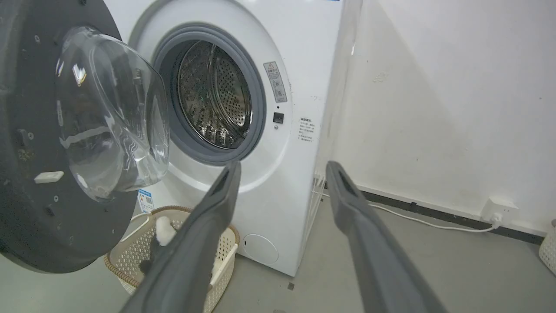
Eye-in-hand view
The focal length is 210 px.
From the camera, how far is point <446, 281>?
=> approximately 0.649 m
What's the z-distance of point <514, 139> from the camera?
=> approximately 0.713 m
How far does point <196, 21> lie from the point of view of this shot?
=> approximately 0.448 m
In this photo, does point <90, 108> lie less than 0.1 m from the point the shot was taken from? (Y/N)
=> N
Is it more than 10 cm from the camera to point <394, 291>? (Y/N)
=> N
